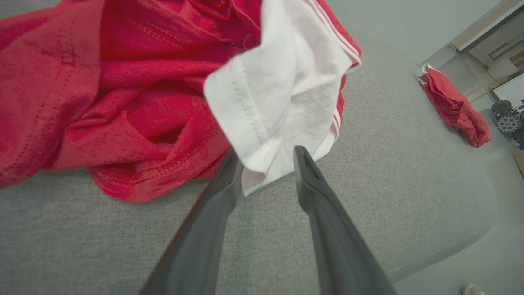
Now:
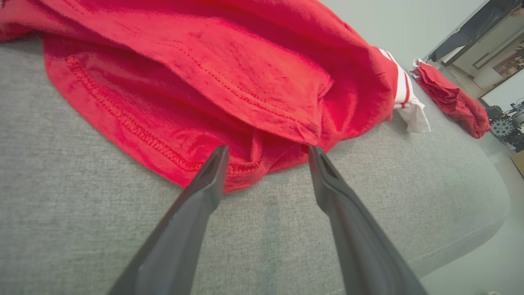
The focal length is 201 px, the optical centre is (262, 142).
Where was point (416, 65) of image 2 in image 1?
[425, 71]
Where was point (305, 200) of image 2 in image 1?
[302, 225]
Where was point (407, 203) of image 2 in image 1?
[393, 221]
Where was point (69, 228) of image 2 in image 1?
[115, 259]
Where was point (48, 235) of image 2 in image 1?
[99, 266]
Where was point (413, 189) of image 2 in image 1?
[401, 208]
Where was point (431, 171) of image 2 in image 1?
[421, 188]
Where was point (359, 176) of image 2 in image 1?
[352, 199]
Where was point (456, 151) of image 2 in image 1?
[450, 165]
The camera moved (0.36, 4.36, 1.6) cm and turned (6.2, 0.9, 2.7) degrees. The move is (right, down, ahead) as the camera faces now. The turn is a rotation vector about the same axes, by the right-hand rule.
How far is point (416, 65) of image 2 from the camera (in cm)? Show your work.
In image 1: (425, 71)
Lens distortion: too large to triangulate
Estimated depth ≈ 41.3 cm
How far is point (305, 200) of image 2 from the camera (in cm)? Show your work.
In image 1: (302, 225)
Lens distortion: small
Corrected for the turn = (302, 225) rotated by (-6.2, -0.9, -2.7) degrees = (305, 249)
Disparity in y = 249 − 200 = 49 px
Pixels from centre = 249 − 142 = 107 px
Depth = (focal length × move down − pixels from centre × move ahead) ÷ disparity = (201 × 4.36 − 107 × 1.6) ÷ 49 = (876.36 − 171.2) ÷ 49 = 705.16 ÷ 49 = 14.4 cm
